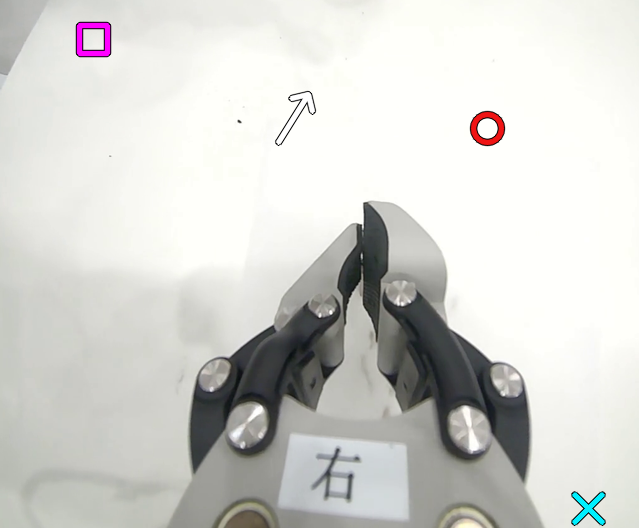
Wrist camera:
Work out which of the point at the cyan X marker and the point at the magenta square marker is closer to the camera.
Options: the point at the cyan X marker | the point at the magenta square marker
the point at the cyan X marker
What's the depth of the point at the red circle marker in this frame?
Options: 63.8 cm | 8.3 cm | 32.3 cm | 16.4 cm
16.4 cm
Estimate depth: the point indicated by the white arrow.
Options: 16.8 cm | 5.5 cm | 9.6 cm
16.8 cm
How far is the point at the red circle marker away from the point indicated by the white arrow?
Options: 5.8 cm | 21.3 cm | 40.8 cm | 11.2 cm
11.2 cm
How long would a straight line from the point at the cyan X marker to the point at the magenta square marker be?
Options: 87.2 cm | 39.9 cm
39.9 cm
